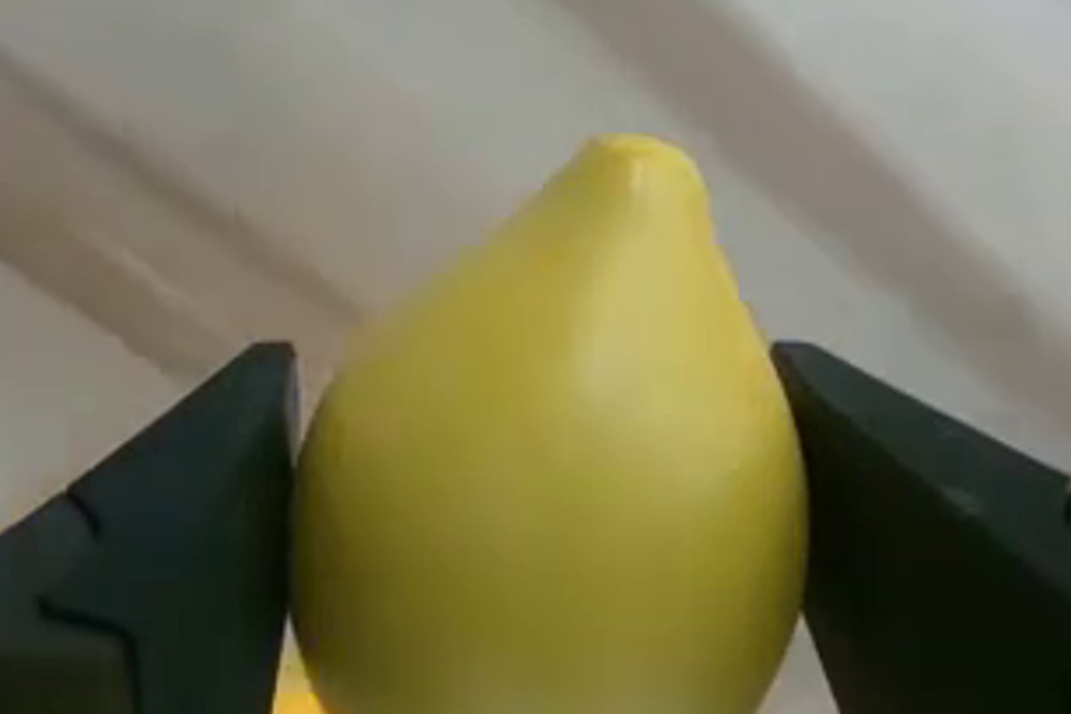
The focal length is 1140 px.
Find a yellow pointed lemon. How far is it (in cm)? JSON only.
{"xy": [547, 470], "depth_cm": 8.1}
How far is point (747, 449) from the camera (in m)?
0.09
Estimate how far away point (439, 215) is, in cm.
17.4
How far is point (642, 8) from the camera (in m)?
0.18
